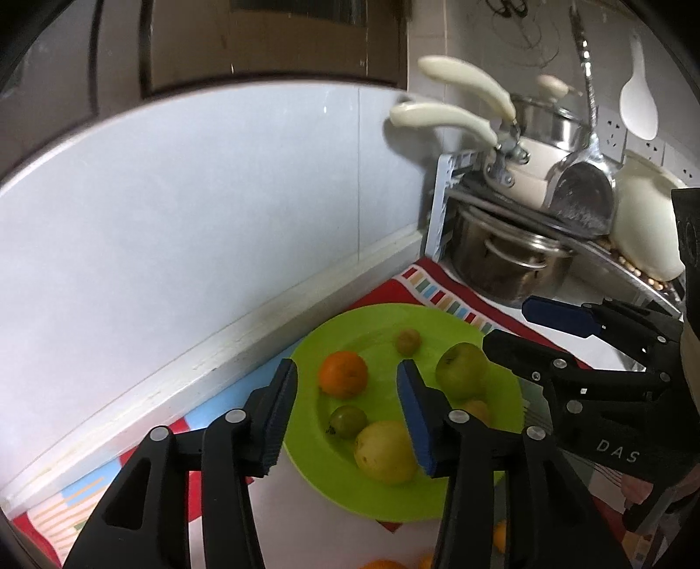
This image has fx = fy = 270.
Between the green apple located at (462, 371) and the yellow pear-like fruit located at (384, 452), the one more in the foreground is the yellow pear-like fruit.
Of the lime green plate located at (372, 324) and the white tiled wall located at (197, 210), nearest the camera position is the white tiled wall.
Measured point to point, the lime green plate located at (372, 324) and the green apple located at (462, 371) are 0.11 meters apart.
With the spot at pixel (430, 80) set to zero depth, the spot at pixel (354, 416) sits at -0.10 meters.
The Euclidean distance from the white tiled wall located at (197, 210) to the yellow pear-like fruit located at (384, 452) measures 0.20 meters.
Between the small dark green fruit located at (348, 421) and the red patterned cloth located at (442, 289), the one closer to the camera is the small dark green fruit.
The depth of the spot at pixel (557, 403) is 0.07 meters.
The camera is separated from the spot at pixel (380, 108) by 0.22 meters.
